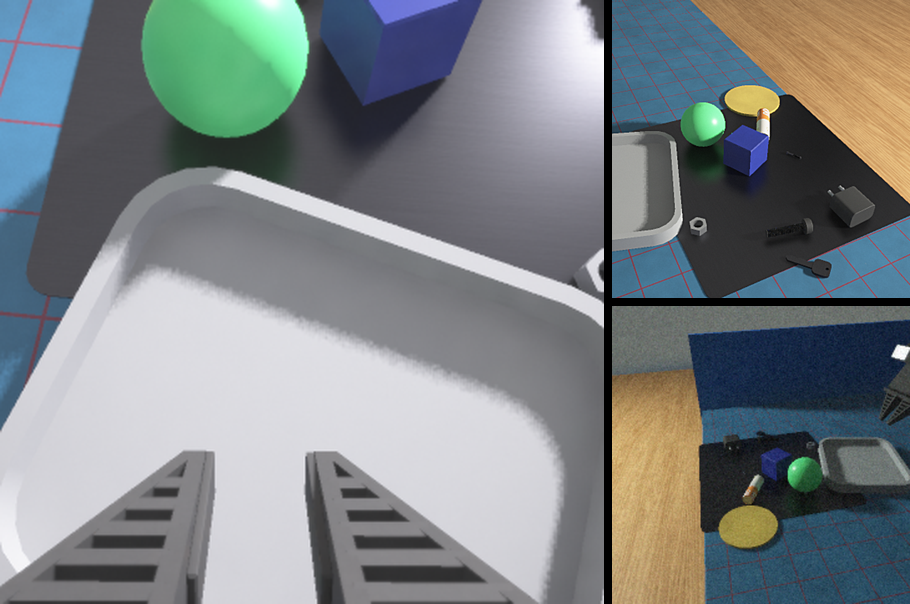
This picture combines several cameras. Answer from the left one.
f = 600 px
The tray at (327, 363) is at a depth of 23.0 cm.
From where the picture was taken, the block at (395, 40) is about 24.8 cm away.
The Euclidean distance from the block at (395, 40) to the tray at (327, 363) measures 13.3 cm.
